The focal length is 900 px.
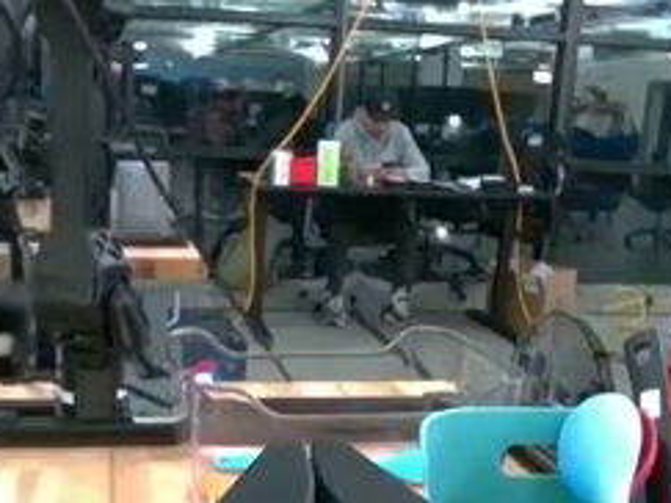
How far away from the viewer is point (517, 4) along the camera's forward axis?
4861 mm

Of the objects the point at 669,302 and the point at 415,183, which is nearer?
the point at 415,183

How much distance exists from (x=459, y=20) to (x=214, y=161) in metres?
1.449

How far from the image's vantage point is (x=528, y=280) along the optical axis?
15.931 ft

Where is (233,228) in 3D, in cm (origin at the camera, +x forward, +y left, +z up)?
(462.1, 53.1, 11.6)

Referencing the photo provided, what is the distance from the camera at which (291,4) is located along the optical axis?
15.143ft

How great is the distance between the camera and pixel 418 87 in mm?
4795

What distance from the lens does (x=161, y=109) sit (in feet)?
14.771

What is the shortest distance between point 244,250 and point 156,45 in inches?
43.26

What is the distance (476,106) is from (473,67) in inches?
7.67

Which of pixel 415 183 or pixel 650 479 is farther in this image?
pixel 415 183

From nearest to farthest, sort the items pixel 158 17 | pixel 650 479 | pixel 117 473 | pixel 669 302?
pixel 650 479, pixel 117 473, pixel 158 17, pixel 669 302

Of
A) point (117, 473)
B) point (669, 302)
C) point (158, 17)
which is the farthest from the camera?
point (669, 302)

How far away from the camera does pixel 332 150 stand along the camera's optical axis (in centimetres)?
436.7

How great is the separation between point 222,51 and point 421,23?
102.6 cm

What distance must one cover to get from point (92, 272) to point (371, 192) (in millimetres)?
3699

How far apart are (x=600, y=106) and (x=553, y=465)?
4.703m

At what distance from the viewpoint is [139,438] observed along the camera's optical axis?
74.7 cm

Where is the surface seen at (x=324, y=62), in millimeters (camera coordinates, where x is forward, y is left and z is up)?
(4667, 70, 943)

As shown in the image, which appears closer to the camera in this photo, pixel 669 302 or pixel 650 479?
pixel 650 479

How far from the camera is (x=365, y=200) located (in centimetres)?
469.2

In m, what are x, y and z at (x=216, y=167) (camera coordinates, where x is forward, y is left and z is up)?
(4.564, 0.607, 0.419)

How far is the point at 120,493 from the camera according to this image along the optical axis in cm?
65.1
